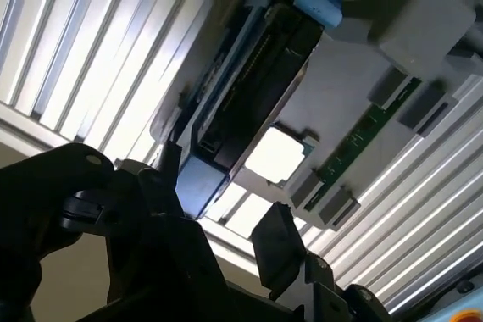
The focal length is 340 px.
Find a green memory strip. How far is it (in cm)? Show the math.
Location: (373, 122)
Endpoints: (348, 133), (365, 147)
Apparent size = sqrt((365 - 348)^2 + (147 - 133)^2) = 22 px
Physical size: about 1.9 cm
Depth = focal length * physical size / apparent size = 340 * 1.9 / 22 = 29.4 cm
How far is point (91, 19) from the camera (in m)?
0.261
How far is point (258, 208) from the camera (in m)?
0.346
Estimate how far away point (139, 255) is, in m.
0.095
